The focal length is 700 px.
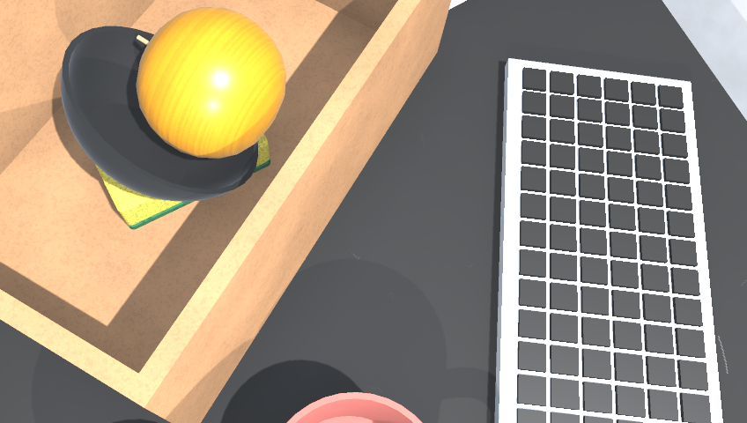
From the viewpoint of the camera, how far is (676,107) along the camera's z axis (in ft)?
1.560

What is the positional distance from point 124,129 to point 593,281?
0.288 meters

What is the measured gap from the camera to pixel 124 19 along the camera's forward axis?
471 mm

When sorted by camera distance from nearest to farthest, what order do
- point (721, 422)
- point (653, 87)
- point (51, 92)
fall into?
1. point (721, 422)
2. point (51, 92)
3. point (653, 87)

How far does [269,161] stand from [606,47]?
26.2 cm

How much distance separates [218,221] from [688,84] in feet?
1.097

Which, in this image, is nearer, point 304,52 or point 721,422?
point 721,422

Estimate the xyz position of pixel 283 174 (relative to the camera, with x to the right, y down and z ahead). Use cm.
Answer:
(-4.1, -1.7, 31.9)

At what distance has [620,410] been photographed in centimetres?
39.3

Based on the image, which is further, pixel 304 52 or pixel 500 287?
pixel 304 52

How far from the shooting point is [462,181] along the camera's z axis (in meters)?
0.459

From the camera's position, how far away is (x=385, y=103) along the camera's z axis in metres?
0.417

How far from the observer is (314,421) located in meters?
0.375

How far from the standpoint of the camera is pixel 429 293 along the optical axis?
42.8cm

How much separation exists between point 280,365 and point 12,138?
0.705ft

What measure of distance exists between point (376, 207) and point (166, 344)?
19.2 centimetres

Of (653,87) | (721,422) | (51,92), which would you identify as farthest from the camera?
(653,87)

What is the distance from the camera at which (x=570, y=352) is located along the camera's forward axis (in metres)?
0.403

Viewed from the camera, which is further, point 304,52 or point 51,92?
point 304,52

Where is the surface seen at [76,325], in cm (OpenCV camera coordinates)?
(-17.1, 6.6, 40.1)

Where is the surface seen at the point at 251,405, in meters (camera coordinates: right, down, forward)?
(-0.069, 0.110, 0.394)

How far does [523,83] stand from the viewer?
1.550 feet

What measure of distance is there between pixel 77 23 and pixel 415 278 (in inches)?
10.26
